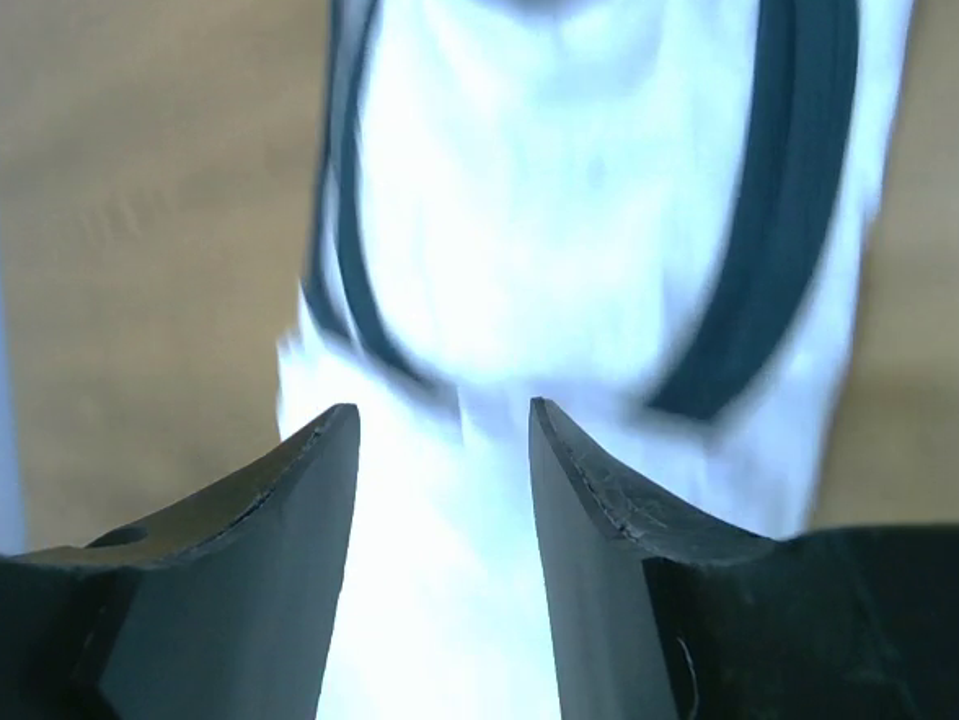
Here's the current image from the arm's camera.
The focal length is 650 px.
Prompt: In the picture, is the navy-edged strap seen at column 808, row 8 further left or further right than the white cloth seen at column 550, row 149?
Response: right

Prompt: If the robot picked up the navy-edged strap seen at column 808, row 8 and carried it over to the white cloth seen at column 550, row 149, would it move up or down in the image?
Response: down

